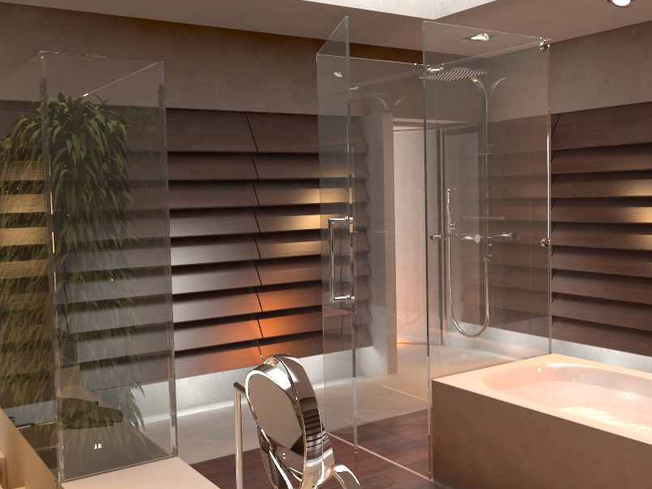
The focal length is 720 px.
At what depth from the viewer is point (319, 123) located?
4.06 metres

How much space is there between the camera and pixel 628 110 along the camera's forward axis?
5.32 meters

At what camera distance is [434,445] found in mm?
3491

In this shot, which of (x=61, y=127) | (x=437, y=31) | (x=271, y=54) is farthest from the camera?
(x=271, y=54)

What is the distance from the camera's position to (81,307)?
202 centimetres

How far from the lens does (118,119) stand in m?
2.06

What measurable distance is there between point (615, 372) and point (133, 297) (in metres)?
2.52

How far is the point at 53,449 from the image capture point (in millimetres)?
2058

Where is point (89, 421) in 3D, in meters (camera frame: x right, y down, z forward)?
(-0.68, 0.51, 2.05)

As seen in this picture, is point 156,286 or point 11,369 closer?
point 156,286

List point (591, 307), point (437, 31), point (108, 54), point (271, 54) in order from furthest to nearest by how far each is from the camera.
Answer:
point (591, 307) > point (271, 54) > point (108, 54) > point (437, 31)

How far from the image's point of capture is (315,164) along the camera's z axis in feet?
17.7

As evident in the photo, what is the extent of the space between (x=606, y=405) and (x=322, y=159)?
191cm

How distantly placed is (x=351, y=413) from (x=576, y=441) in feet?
3.43

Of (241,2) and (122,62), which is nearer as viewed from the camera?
(122,62)

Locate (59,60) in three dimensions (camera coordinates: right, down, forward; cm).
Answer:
(-73, -51, 196)

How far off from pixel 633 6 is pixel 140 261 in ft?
12.1

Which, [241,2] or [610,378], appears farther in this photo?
[241,2]

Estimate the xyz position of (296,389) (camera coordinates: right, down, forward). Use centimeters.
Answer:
(-4, 18, 87)

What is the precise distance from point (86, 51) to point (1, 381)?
2441 mm

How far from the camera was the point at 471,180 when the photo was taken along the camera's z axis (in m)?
3.59

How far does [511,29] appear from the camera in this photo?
4.97 metres

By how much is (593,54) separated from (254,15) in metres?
2.68
